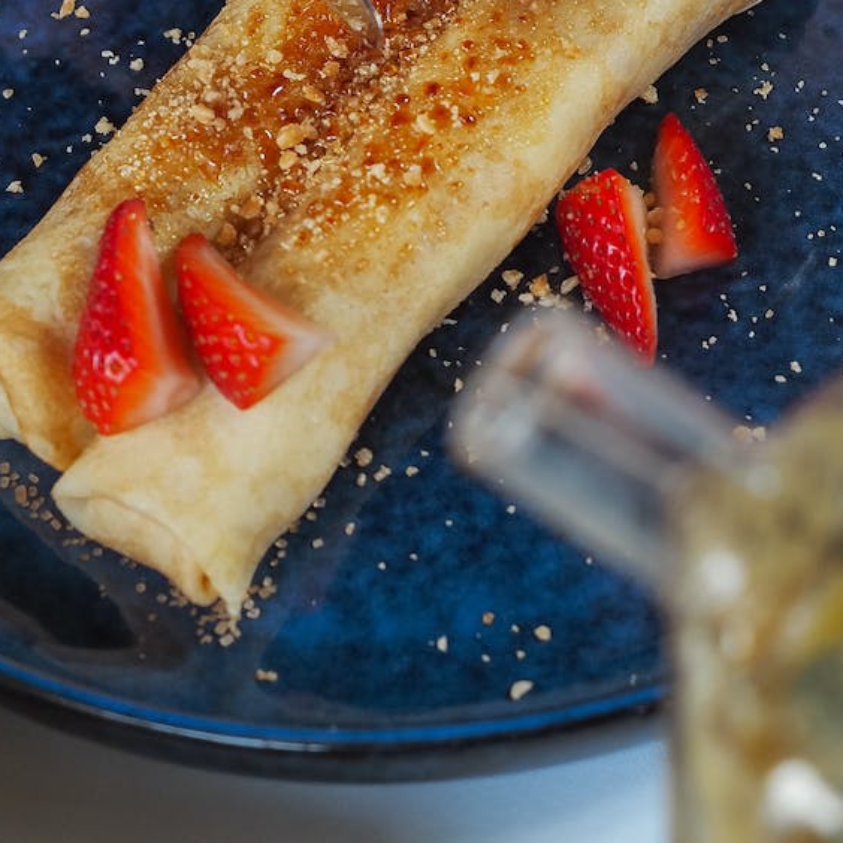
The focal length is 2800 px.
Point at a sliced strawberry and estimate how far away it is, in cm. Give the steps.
Position in the image: (130, 332)
Opposite edges: (127, 201), (132, 428)
Apparent size = sqrt((132 - 127)^2 + (428 - 201)^2) = 227 px
Real size: about 3.7 cm
Distance from the camera = focal length * real size / apparent size = 2800 * 3.7 / 227 = 45.6 cm
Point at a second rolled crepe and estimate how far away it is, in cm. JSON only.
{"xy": [357, 169], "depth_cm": 48.3}
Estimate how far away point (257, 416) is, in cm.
45.3
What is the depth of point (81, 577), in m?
0.443
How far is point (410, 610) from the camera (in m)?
0.438
